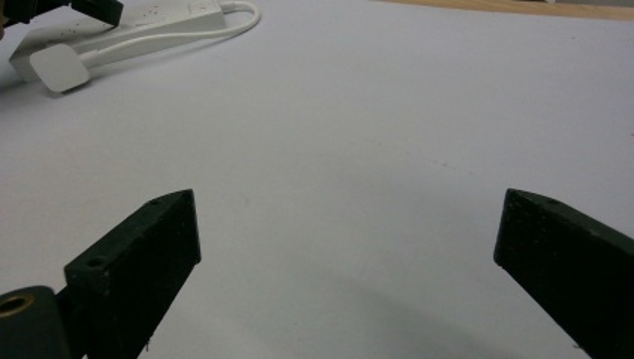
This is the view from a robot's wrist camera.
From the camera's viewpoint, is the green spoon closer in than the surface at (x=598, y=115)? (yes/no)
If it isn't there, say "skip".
skip

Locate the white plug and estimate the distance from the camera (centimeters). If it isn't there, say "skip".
(x=59, y=69), 29.8 cm

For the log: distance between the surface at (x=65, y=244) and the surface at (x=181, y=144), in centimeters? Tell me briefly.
It's about 9.2 cm.

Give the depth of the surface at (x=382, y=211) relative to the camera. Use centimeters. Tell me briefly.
That's 17.2 cm.

